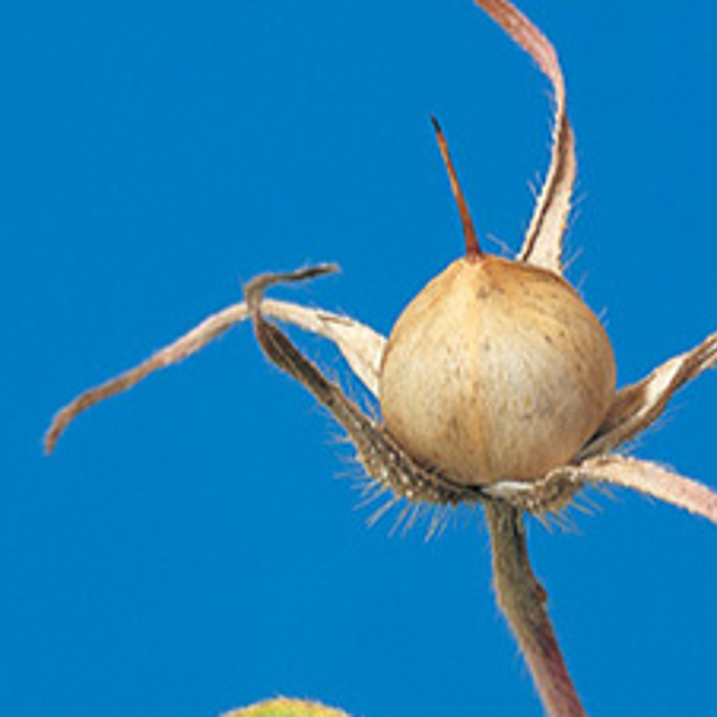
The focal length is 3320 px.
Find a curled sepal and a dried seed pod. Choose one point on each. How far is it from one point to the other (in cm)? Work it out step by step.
Curled sepal: at (223, 322), depth ≈ 14.6 cm
Dried seed pod: at (496, 372), depth ≈ 14.0 cm
Difference across the image ≈ 1.2 cm
Depth difference = 14.6 − 14.0 = 0.6 cm
Total distance = √(difference across the image² + depth difference²) = √(1.2² + 0.6²) = 1.3 cm
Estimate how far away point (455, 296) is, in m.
0.14
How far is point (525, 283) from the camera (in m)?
0.14
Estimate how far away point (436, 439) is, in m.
0.14
